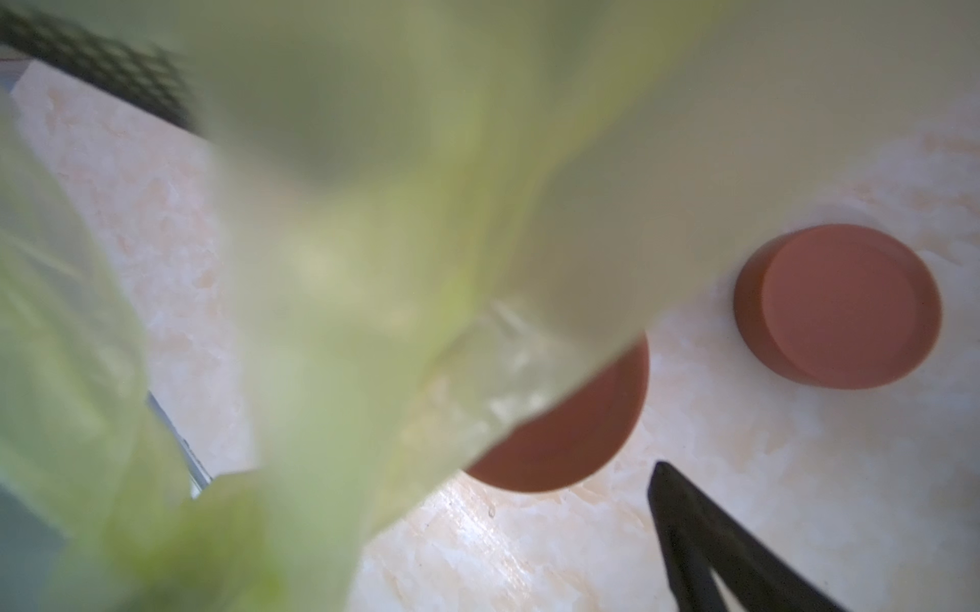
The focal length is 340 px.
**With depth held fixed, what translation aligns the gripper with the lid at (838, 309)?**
18.6 centimeters to the right and 0.1 centimeters up

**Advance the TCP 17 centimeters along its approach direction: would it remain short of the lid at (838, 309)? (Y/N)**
N

